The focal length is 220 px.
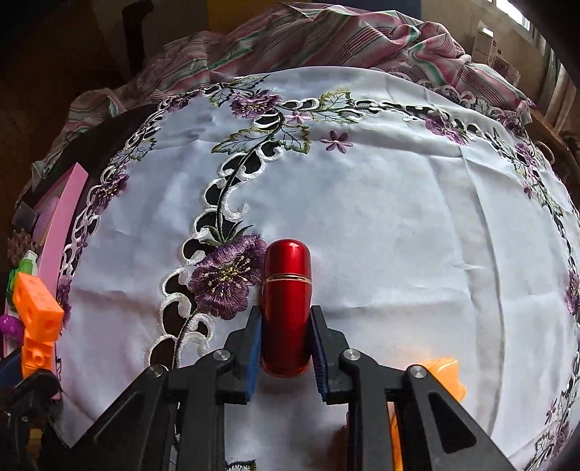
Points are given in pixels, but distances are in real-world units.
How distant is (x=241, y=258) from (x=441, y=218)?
0.489 feet

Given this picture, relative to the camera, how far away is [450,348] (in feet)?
0.325

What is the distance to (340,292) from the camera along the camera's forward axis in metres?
0.124

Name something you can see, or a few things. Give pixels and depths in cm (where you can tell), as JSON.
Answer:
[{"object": "red lipstick-like tube", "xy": [287, 294], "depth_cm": 10.4}, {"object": "orange cubes", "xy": [36, 315]}]

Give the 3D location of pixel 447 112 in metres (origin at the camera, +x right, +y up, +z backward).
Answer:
(0.218, 0.189, -0.192)

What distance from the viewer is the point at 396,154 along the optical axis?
0.168 m

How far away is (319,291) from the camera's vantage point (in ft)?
0.411

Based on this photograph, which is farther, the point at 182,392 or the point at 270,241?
the point at 270,241

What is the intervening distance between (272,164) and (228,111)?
0.398 feet

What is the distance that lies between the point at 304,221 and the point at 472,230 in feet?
0.447

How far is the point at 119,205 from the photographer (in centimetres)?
17.2

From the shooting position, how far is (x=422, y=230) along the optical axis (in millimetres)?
135

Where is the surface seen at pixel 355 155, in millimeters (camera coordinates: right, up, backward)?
(60, 83, -170)

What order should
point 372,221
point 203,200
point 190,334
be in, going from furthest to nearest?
point 203,200 → point 372,221 → point 190,334

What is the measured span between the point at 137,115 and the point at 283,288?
1.435ft

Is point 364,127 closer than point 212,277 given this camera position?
No

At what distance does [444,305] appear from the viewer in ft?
0.366

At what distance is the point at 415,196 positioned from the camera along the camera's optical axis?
0.147 meters
